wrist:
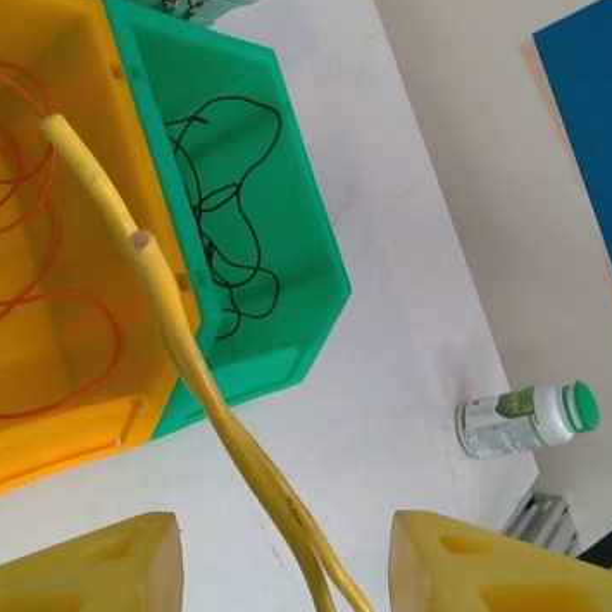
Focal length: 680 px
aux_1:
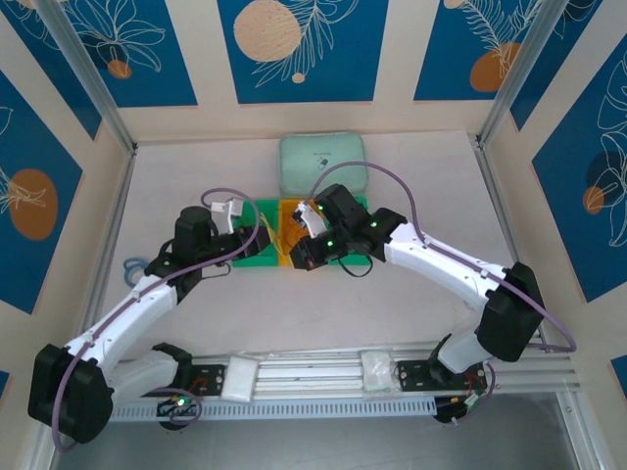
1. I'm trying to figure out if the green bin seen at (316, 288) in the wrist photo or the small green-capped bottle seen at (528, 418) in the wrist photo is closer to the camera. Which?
The green bin
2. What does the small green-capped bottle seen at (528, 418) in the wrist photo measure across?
0.049 metres
